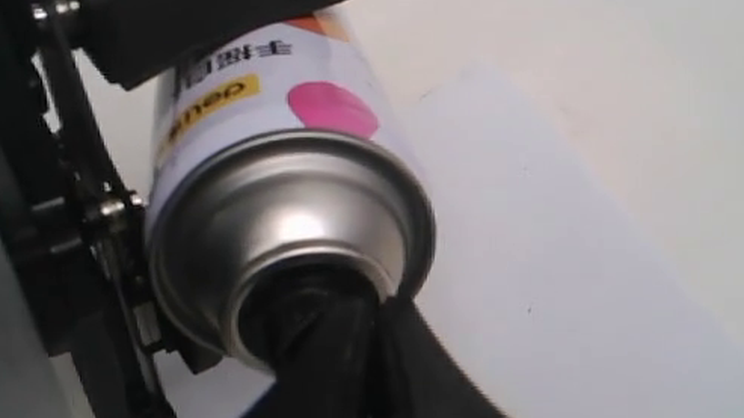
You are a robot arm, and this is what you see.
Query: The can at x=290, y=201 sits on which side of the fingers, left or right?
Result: Left.
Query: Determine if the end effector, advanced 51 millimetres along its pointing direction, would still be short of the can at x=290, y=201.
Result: No.
